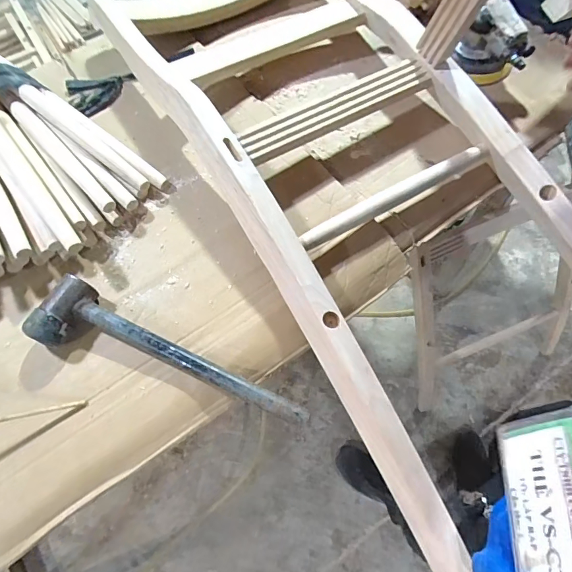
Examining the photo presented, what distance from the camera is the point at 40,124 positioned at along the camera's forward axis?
577 mm

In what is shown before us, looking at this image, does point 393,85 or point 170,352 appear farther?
point 393,85

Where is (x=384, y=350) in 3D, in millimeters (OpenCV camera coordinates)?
(310, 202, 1286)

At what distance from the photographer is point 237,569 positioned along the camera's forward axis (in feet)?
3.48

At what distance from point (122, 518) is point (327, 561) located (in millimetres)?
559

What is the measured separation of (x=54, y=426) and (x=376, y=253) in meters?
0.42

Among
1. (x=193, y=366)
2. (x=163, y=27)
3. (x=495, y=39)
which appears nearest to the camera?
(x=193, y=366)

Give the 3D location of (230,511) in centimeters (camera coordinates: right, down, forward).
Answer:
(-14.7, 60.4, 109.3)

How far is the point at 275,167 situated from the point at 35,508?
1.586ft

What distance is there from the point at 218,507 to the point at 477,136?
1.06 metres

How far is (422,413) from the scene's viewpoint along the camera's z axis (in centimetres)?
119.0

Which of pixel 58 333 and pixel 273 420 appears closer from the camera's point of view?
pixel 58 333

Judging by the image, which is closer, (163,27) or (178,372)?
(178,372)

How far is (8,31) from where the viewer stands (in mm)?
1834

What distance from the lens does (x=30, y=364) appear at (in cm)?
47.9

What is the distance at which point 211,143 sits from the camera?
50.3 cm

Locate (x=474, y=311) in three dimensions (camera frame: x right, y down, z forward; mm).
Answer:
(612, 82, 1325)

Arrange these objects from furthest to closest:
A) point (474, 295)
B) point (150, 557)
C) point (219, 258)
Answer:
point (474, 295), point (150, 557), point (219, 258)

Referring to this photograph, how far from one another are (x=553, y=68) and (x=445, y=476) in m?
1.00

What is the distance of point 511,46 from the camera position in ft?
1.87

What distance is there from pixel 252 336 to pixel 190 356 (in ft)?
0.24

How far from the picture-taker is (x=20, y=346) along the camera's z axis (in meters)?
0.49

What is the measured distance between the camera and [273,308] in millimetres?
492
